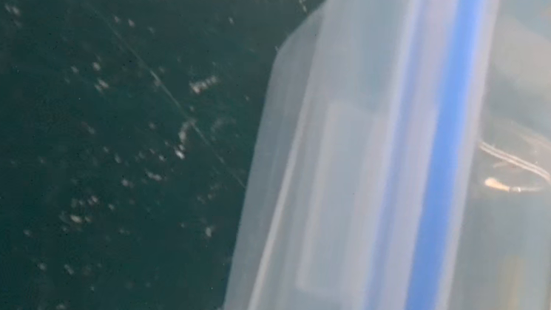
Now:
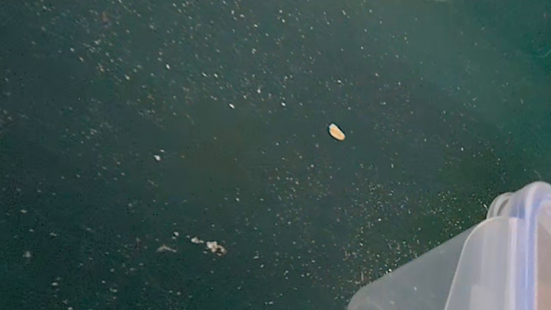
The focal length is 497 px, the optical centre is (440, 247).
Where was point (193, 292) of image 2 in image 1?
[157, 23]
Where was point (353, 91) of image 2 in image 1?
out of view
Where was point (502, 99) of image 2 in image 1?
out of view
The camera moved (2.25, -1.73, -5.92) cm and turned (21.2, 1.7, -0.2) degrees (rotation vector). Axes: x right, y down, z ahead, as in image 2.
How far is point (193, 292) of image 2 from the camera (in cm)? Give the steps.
In image 1: (157, 23)
Lens distortion: small, but non-square pixels can throw off triangulation
Estimated depth ≈ 16.4 cm
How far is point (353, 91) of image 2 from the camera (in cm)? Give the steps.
In image 1: out of view, so can't triangulate
Estimated depth ≈ 21.7 cm
